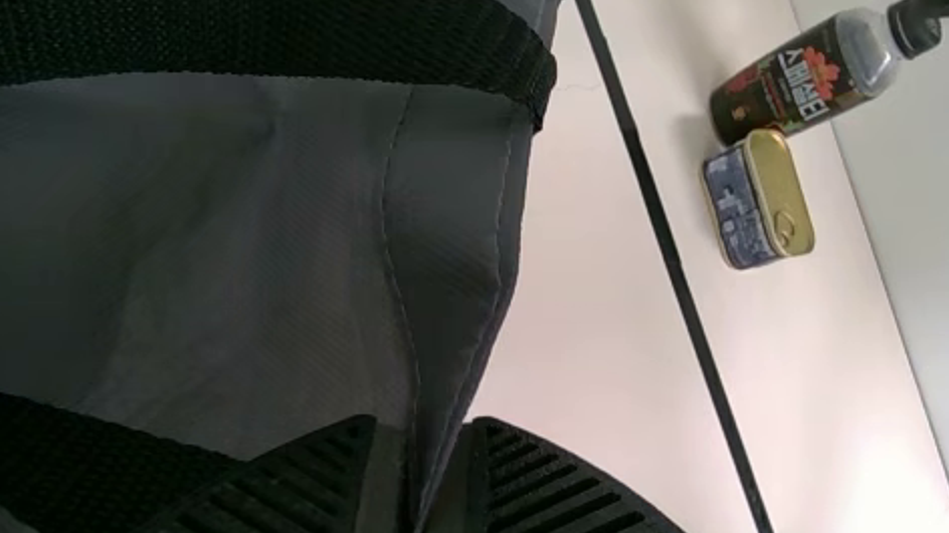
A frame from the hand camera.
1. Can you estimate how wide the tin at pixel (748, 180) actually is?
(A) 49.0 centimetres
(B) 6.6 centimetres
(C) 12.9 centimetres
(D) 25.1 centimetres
B
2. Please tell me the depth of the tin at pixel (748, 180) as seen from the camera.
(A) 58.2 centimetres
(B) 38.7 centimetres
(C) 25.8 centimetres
A
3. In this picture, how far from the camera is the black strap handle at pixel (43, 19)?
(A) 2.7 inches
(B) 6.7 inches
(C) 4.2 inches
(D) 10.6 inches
B
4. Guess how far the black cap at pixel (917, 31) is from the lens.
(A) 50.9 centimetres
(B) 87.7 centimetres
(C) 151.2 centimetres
A
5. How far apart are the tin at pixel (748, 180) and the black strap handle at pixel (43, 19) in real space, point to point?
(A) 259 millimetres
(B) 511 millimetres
B
